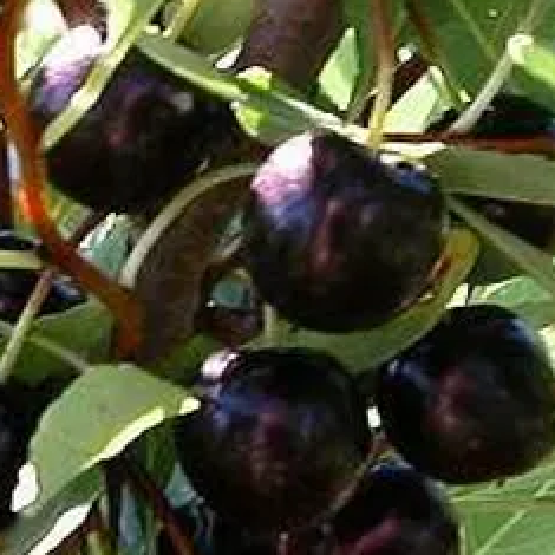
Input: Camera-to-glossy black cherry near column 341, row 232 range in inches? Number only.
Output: 12.4
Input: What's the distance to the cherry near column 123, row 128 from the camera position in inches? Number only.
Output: 12.7
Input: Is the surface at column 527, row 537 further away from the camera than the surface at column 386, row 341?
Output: Yes
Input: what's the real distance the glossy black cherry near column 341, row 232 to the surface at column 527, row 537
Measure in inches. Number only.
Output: 5.3
